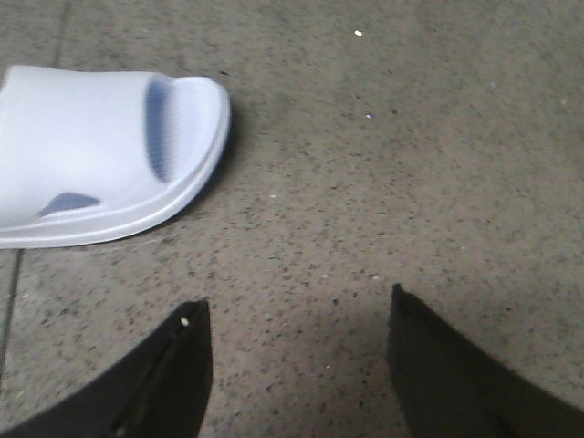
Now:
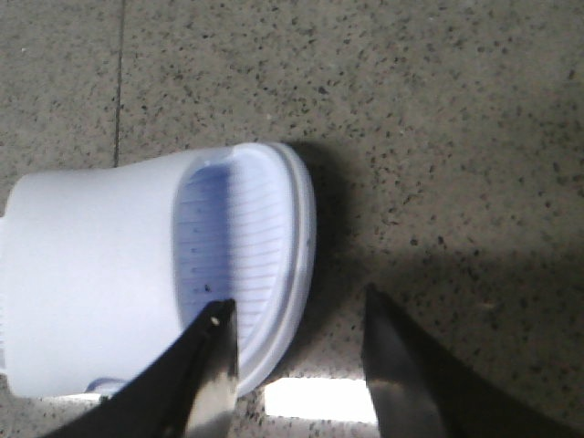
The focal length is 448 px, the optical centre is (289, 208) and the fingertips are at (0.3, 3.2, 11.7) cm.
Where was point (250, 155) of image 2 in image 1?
[187, 86]
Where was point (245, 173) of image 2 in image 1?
[182, 96]
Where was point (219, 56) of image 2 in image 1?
[148, 49]
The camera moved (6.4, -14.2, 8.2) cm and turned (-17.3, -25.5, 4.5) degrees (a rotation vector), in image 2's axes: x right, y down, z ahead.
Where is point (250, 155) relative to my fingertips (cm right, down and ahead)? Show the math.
Match in image 1: (187, 86)
Lens distortion: small
Without the rotation = (187, 86) rotated by (17.3, 25.5, -4.5) degrees = (374, -77)
Parallax in y = -77 - 155 = -232 px
Pixels from centre = -77 - 208 = -285 px
Depth = (focal length × move down - pixels from centre × move ahead) / parallax = (448 × (-14.2) - (-285) × 8.2) / (-232) = (-6361.6 - (-2337)) / (-232) = -4024.6 / (-232) = 17.3 cm
Right of the camera = (x - centre x) × depth / focal length = (250 - 289) × 17.3 / 448 = -1.5 cm
Down from the camera = (y - centre y) × depth / focal length = (155 - 208) × 17.3 / 448 = -2.0 cm
Offset = (right, down, depth) - fingertips = (-1.5, -2.0, 17.3) - (0.3, 3.2, 11.7) = (-1.8, -5.2, 5.6) cm
Between the fingers? no
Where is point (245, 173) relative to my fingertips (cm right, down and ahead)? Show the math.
Match in image 1: (182, 96)
Lens distortion: small
Without the rotation = (182, 96) rotated by (17.3, 25.5, -4.5) degrees = (370, -62)
Parallax in y = -62 - 173 = -235 px
Pixels from centre = -62 - 208 = -270 px
Depth = (focal length × move down - pixels from centre × move ahead) / parallax = (448 × (-14.2) - (-270) × 8.2) / (-235) = (-6361.6 - (-2214)) / (-235) = -4147.6 / (-235) = 17.6 cm
Right of the camera = (x - centre x) × depth / focal length = (245 - 289) × 17.6 / 448 = -1.7 cm
Down from the camera = (y - centre y) × depth / focal length = (173 - 208) × 17.6 / 448 = -1.4 cm
Offset = (right, down, depth) - fingertips = (-1.7, -1.4, 17.6) - (0.3, 3.2, 11.7) = (-2.0, -4.6, 5.9) cm
Between the fingers? no
